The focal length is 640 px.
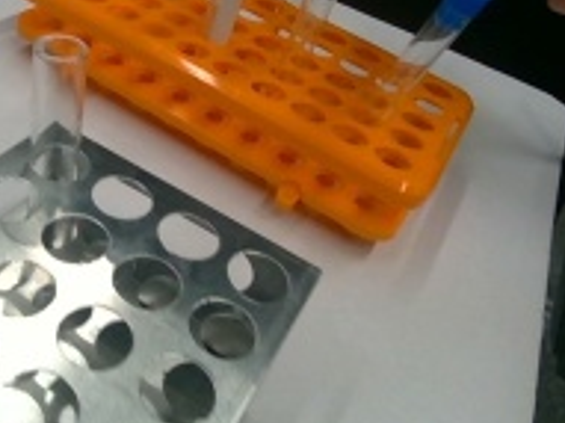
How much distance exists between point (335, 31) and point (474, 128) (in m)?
0.13

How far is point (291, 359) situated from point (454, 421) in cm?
6.9

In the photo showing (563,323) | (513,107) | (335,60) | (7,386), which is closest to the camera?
(563,323)

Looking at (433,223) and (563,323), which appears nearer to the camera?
(563,323)

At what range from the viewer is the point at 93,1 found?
33.7cm

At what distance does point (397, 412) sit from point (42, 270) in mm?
161

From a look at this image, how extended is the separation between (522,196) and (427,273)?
0.12 metres

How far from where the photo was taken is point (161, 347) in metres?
0.16

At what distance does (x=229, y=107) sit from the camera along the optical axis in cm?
30.6

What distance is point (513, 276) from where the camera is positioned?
1.162 ft

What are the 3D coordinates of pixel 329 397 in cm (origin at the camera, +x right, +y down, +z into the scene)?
(1.7, 7.2, 25.8)

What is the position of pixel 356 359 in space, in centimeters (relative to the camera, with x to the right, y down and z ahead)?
(2.9, 6.1, 27.7)

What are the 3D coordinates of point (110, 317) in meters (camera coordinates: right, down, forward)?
(-0.043, 0.027, 0.158)

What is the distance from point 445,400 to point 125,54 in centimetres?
21.7

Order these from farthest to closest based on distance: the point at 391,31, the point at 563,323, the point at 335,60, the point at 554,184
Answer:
the point at 391,31 > the point at 554,184 > the point at 335,60 > the point at 563,323

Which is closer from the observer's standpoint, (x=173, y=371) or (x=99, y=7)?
(x=173, y=371)

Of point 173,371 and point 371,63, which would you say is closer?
point 173,371

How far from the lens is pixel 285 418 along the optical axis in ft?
0.80

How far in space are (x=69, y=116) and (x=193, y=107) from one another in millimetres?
155

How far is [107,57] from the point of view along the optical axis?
339 mm

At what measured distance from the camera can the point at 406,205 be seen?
299 mm

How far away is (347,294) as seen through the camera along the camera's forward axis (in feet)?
0.99

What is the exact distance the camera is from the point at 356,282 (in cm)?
31.1
